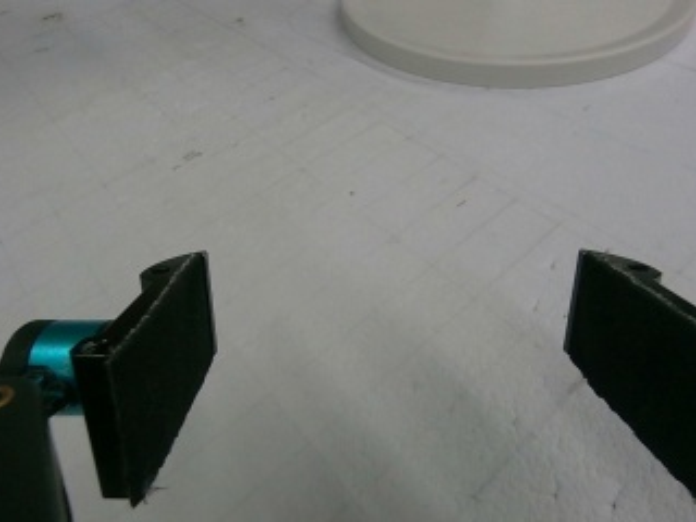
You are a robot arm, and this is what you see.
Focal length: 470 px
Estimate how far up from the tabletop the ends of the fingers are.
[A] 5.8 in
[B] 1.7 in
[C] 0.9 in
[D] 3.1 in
B
